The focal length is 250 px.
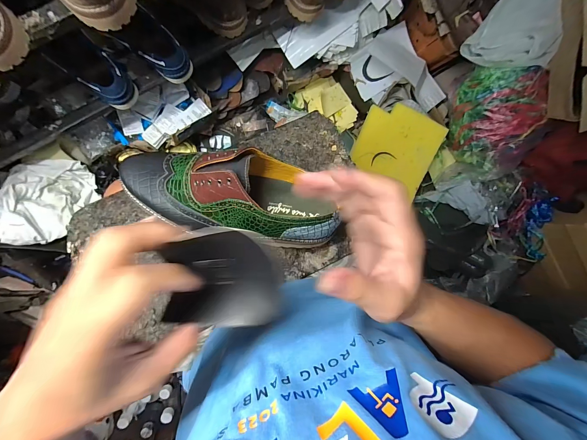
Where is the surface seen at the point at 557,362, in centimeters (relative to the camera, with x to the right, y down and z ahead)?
(25.3, 13.7, 24.2)

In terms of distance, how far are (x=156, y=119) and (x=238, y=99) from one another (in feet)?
0.788

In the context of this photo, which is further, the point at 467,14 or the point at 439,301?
the point at 467,14

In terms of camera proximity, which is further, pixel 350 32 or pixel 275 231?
pixel 350 32

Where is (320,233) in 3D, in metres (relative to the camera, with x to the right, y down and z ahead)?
(0.035, 0.017, 0.327)

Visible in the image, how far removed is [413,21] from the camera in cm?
75.7

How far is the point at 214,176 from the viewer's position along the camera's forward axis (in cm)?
28.7

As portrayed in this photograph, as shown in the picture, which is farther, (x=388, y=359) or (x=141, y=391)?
(x=388, y=359)

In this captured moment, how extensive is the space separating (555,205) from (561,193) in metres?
0.047

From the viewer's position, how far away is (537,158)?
68.7 cm

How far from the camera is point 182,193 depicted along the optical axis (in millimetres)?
327

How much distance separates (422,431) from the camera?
0.162m

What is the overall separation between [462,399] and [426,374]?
1.15 inches

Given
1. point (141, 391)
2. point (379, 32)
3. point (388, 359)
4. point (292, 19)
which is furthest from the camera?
point (379, 32)

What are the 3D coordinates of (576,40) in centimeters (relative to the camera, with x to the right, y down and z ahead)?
(54.4, -34.4, 48.3)

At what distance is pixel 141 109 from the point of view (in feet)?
2.231

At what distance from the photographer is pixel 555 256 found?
2.551 feet

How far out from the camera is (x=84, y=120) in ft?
1.848

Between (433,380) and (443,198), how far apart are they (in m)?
0.761

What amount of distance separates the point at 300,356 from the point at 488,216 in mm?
823

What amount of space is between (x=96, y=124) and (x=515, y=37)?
1.004m

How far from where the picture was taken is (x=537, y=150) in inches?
27.08

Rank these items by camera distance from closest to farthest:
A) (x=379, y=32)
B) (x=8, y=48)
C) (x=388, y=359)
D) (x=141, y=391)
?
(x=141, y=391), (x=388, y=359), (x=8, y=48), (x=379, y=32)
